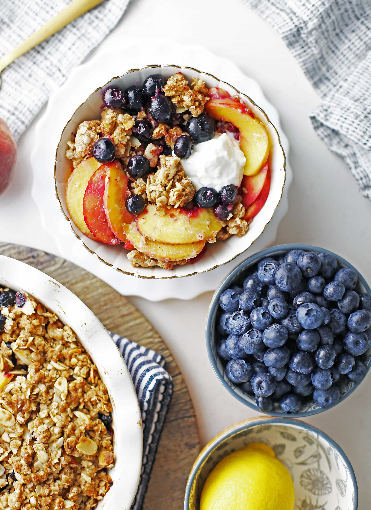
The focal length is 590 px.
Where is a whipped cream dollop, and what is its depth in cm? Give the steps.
Position in the image: (215, 163)
Opposite edges: (185, 172), (243, 155)
Size in the image = sqrt((243 - 185)^2 + (172 - 155)^2) = 60 px
Real size: about 4.0 cm
Distance from the camera = focal length * real size / size in the image = 590 * 4.0 / 60 = 39.3 cm
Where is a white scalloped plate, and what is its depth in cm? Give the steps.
Position in the image: (119, 255)
Opposite edges: (61, 87), (233, 265)
Size in the image = sqrt((233 - 61)^2 + (265 - 87)^2) = 248 px
Real size: about 17.9 cm
Distance from the camera = focal length * real size / size in the image = 590 * 17.9 / 248 = 42.6 cm
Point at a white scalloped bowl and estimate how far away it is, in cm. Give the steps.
Position in the image: (215, 248)
Opposite edges: (62, 136), (268, 222)
Size in the image = sqrt((268 - 62)^2 + (222 - 136)^2) = 223 px
Real size: about 14.8 cm
Distance from the camera = focal length * real size / size in the image = 590 * 14.8 / 223 = 39.2 cm
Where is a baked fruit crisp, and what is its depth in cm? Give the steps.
Position in the image: (168, 170)
Opposite edges: (65, 201), (269, 140)
Size in the image = sqrt((269 - 65)^2 + (201 - 140)^2) = 213 px
Real size: about 13.9 cm
Distance from the camera = focal length * real size / size in the image = 590 * 13.9 / 213 = 38.5 cm
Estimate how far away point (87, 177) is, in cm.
39.0
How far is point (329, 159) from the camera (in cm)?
45.3
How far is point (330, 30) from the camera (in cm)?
44.6
